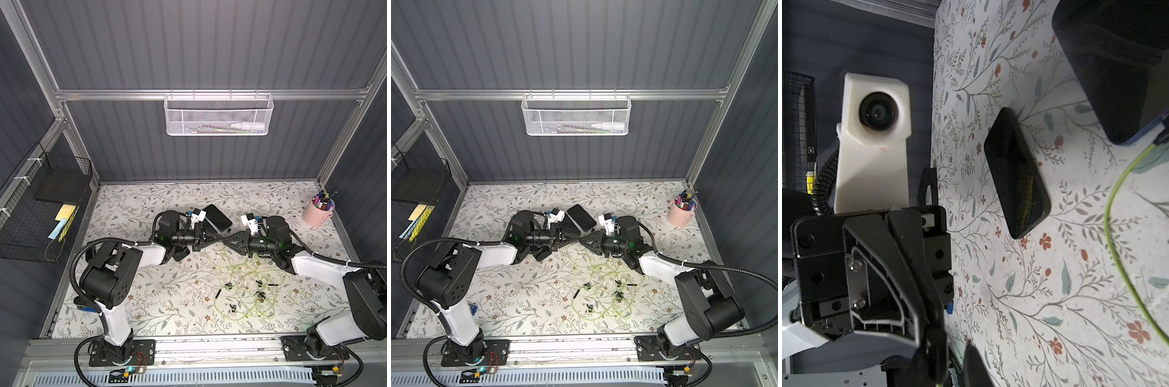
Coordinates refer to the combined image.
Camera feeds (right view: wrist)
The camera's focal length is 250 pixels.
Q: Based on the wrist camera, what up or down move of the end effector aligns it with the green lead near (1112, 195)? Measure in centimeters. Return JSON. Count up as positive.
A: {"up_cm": 1.9}
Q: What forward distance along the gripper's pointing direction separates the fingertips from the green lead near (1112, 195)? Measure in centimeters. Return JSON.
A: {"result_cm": 11.4}
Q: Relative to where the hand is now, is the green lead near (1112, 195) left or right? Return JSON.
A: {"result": "right"}
